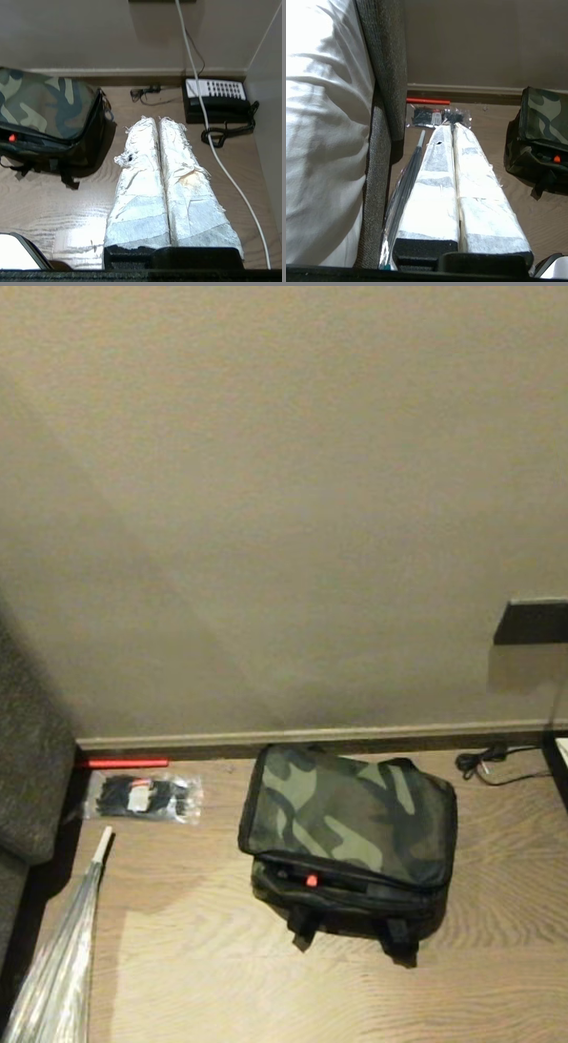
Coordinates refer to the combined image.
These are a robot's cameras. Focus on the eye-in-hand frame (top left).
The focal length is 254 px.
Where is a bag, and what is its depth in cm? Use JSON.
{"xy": [36, 102], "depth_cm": 67.0}
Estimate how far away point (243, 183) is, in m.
0.75
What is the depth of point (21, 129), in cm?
64.8
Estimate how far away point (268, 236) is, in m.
0.68
